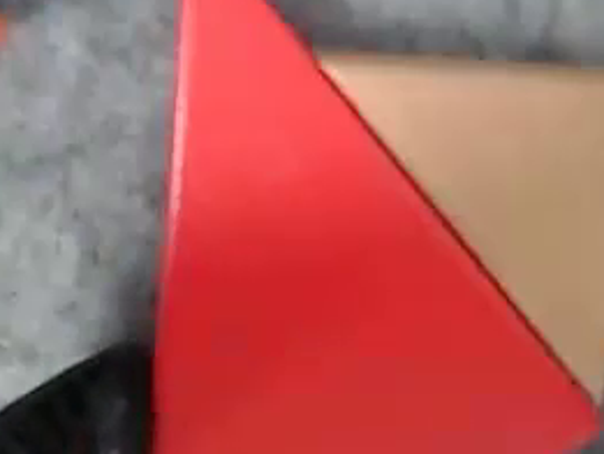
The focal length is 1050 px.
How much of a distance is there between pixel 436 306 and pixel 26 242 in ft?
0.140

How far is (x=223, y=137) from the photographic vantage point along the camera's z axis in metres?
0.098

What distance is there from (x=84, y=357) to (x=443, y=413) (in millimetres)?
39

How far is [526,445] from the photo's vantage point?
11.6 centimetres

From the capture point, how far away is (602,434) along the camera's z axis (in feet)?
0.414

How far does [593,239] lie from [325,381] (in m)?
0.030

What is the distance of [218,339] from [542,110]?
1.51 inches

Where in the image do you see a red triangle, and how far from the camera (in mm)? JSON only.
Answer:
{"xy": [327, 350], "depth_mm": 108}

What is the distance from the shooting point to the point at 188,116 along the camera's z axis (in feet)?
0.317

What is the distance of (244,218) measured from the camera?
3.98 inches

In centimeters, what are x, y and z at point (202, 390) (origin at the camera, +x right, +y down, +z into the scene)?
(-1.0, 1.7, 10.8)

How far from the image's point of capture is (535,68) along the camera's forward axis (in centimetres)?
10.3

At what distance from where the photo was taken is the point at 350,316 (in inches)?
4.20

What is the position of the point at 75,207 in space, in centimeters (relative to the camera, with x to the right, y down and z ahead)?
(-2.3, -0.2, 10.7)

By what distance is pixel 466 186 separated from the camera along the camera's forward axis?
103 millimetres
